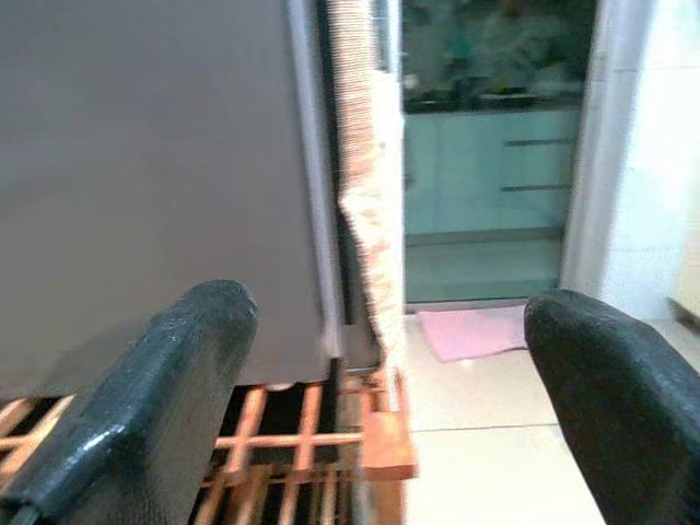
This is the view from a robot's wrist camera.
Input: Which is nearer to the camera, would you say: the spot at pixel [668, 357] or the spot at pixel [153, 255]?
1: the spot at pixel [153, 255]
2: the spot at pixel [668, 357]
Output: 2: the spot at pixel [668, 357]
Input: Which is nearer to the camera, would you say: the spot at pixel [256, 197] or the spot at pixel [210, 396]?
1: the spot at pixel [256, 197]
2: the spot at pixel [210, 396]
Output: 2: the spot at pixel [210, 396]
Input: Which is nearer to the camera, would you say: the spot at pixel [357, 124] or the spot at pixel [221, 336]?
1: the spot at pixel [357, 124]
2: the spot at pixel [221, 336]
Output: 2: the spot at pixel [221, 336]
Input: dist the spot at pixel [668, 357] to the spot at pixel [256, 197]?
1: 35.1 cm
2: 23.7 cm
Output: 2: 23.7 cm
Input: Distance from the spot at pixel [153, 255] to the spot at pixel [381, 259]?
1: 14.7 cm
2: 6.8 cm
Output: 1: 14.7 cm
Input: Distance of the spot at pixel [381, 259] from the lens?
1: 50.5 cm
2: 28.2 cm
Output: 2: 28.2 cm
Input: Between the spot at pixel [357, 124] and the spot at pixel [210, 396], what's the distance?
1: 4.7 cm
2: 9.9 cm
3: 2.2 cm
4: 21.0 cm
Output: 4: 21.0 cm
